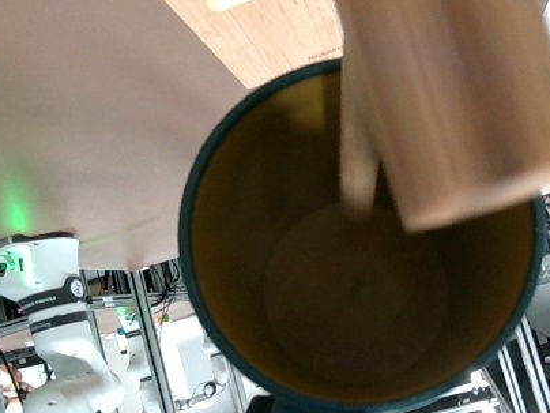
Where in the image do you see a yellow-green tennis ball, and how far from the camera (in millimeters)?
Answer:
This image doesn't seem to have a yellow-green tennis ball in it.
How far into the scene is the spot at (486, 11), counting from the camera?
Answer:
about 61 millimeters
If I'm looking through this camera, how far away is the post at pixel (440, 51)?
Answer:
about 62 millimeters
